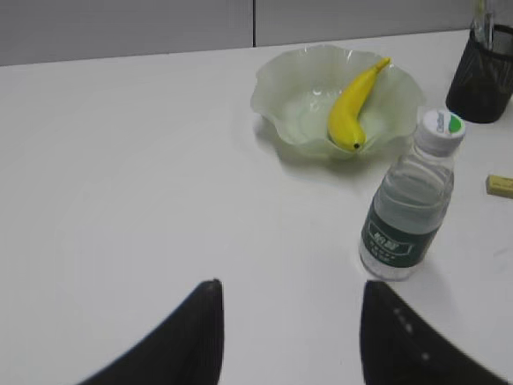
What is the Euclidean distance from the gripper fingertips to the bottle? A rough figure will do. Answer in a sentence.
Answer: The bottle is 0.24 m away.
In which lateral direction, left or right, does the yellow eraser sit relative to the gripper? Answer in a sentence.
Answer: I'd say right.
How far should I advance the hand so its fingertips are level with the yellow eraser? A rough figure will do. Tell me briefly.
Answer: Approximately 0.37 m.
